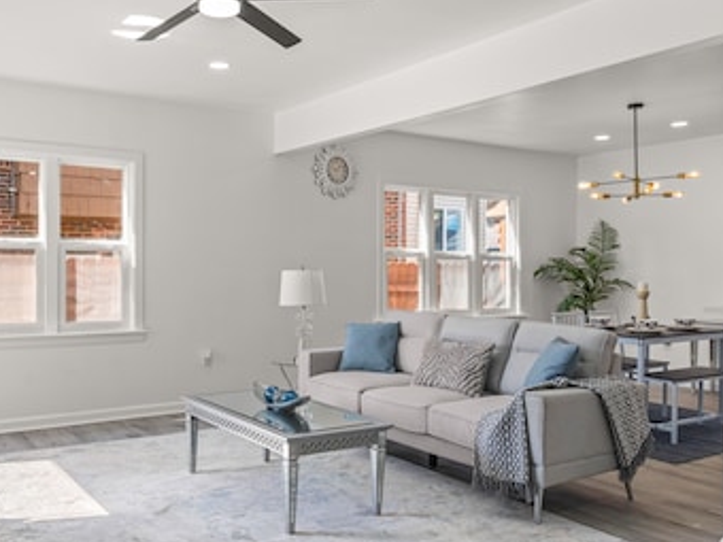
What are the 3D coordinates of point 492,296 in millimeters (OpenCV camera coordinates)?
(1490, 318, 8909)

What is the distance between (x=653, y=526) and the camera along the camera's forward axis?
3.68 metres

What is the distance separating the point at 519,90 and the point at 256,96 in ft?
8.03

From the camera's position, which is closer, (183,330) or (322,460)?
(322,460)

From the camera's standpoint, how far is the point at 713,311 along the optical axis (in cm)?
824

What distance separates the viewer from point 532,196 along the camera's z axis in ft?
30.1

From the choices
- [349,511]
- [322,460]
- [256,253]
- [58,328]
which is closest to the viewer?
[349,511]

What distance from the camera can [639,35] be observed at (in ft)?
13.0

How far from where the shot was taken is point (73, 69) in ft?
17.1

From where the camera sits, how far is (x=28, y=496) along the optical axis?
3718 millimetres

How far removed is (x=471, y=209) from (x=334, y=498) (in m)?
5.29

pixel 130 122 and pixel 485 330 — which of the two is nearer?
pixel 485 330

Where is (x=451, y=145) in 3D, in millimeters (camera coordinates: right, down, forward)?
(941, -1341, 8352)

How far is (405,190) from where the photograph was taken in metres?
8.01

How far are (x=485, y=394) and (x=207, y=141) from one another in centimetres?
338

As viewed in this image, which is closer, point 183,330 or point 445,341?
point 445,341

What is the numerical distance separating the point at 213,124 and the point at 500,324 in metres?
3.17

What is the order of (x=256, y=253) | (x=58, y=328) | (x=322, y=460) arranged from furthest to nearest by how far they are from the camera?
(x=256, y=253)
(x=58, y=328)
(x=322, y=460)

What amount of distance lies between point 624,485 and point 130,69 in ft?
13.8

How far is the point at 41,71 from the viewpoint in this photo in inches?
206

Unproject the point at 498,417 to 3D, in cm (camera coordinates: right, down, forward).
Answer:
(68, 75, 379)

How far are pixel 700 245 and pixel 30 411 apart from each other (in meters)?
6.95

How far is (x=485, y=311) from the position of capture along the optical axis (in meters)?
8.75
